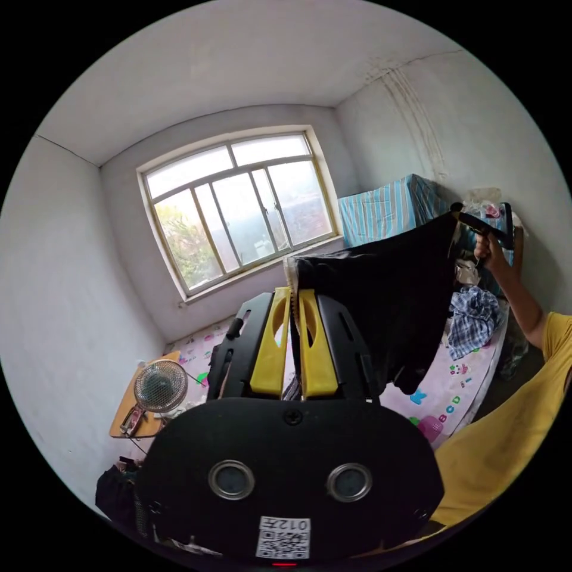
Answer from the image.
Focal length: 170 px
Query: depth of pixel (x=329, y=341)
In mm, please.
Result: 80 millimetres
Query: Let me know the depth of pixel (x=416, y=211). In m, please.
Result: 1.293 metres
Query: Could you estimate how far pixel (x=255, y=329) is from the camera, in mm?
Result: 88 millimetres
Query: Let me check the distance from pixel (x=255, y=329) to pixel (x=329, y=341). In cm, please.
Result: 3.9 centimetres
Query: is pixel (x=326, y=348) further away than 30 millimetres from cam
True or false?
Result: true
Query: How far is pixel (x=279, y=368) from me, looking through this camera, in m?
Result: 0.070 metres
